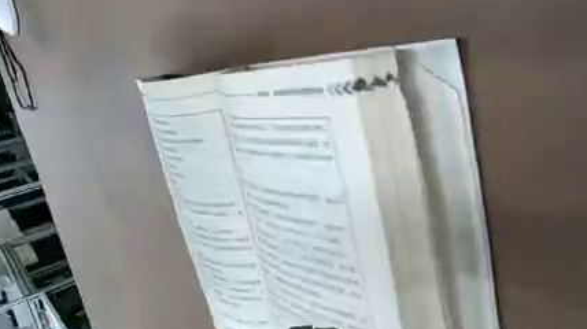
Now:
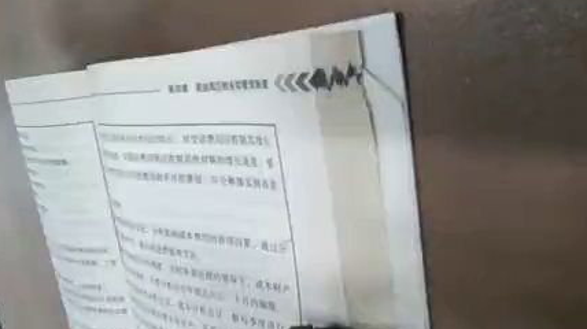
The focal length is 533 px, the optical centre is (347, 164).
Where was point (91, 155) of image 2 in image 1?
[220, 135]
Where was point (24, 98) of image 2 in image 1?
[159, 95]
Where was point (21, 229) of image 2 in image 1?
[110, 202]
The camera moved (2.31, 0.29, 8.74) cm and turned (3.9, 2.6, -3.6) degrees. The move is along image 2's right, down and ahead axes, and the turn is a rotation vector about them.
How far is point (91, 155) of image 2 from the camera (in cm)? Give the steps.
Same point in image 1: (220, 135)
Lens distortion: small
Without the rotation = (220, 135) rotated by (-3.9, -2.6, 3.6) degrees = (195, 162)
Parallax in x = 195 - 91 = 104 px
Pixels from centre = 195 - 347 = -152 px
Depth = (focal length * move right - pixels from centre * move ahead) / parallax = (533 * 2.31 - (-152) * 8.74) / 104 = (1231.23 - (-1328.48)) / 104 = 2559.71 / 104 = 24.6 cm
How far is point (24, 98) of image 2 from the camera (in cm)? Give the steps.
Same point in image 1: (159, 95)
Lens distortion: small
Without the rotation = (159, 95) rotated by (-3.9, -2.6, 3.6) degrees = (136, 118)
Parallax in x = 136 - 24 = 112 px
Pixels from centre = 136 - 347 = -211 px
Depth = (focal length * move right - pixels from centre * move ahead) / parallax = (533 * 2.31 - (-211) * 8.74) / 112 = (1231.23 - (-1844.14)) / 112 = 3075.37 / 112 = 27.5 cm
